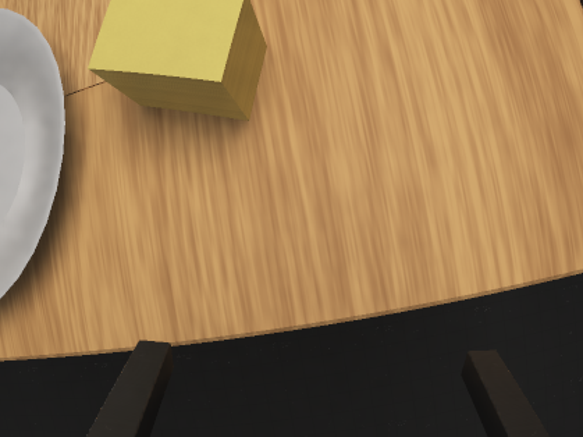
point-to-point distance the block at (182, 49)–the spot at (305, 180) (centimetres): 7
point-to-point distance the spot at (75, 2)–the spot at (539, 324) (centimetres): 92
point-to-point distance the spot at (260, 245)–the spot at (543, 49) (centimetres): 15
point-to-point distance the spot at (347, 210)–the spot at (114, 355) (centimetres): 86
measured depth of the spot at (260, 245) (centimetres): 18
